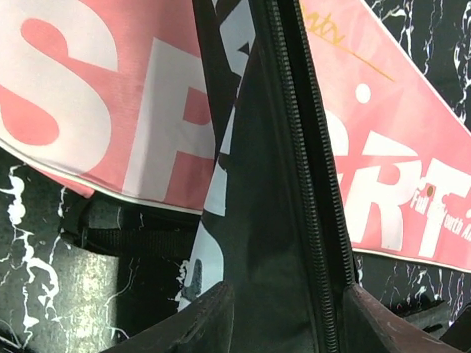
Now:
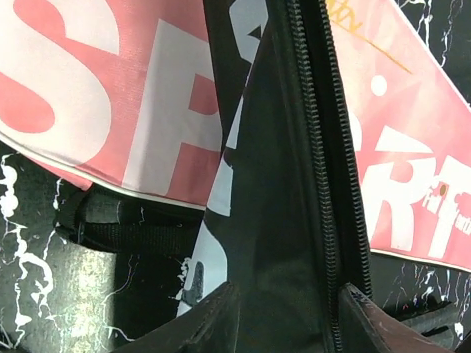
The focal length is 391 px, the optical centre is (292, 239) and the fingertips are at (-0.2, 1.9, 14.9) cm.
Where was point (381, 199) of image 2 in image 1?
[370, 201]
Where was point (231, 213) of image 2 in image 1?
[226, 213]
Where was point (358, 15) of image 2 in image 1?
[341, 29]
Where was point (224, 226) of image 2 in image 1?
[220, 226]
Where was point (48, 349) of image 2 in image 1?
[55, 349]
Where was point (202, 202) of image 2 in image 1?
[198, 207]
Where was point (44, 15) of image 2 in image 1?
[48, 37]
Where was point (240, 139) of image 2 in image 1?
[232, 145]
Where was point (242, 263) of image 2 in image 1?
[235, 259]
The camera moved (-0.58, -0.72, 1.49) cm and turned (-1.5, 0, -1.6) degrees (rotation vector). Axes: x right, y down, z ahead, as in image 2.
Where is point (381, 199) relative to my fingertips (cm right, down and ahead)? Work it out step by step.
Match in image 1: (370, 201)
Lens distortion: small
Corrected for the turn = (370, 201) rotated by (1.5, 0, 1.6) degrees = (371, 193)
Disparity in x = 371 − 381 = -10 px
Pixels from centre = 371 − 292 = 79 px
Depth = (focal length × move right − pixels from centre × move ahead) ÷ disparity = (391 × (-0.58) − 79 × 1.49) ÷ (-10) = (-226.78 − 117.71) ÷ (-10) = -344.49 ÷ (-10) = 34.4 cm
Right of the camera = (x − centre x) × depth ÷ focal length = (381 − 292) × 34.4 ÷ 391 = 7.8 cm
Down from the camera = (y − centre y) × depth ÷ focal length = (199 − 239) × 34.4 ÷ 391 = -3.5 cm
From the fingertips = (right, down, depth) − fingertips = (7.8, -3.5, 34.4) − (-0.2, 1.9, 14.9) = (8.0, -5.4, 19.5) cm
Between the fingers? no
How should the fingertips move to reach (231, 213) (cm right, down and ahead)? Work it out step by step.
Match in image 1: (226, 213)
Lens distortion: small
Corrected for the turn = (226, 213) rotated by (1.5, 0, 1.6) degrees = (227, 201)
Disparity in y = 201 − 213 = -12 px
Pixels from centre = 201 − 239 = -38 px
Depth = (focal length × move down − pixels from centre × move ahead) ÷ disparity = (391 × (-0.72) − (-38) × 1.49) ÷ (-12) = (-281.52 − (-56.62)) ÷ (-12) = -224.9 ÷ (-12) = 18.7 cm
Right of the camera = (x − centre x) × depth ÷ focal length = (231 − 292) × 18.7 ÷ 391 = -2.9 cm
Down from the camera = (y − centre y) × depth ÷ focal length = (213 − 239) × 18.7 ÷ 391 = -1.2 cm
From the fingertips = (right, down, depth) − fingertips = (-2.9, -1.2, 18.7) − (-0.2, 1.9, 14.9) = (-2.7, -3.1, 3.8) cm
Between the fingers? no
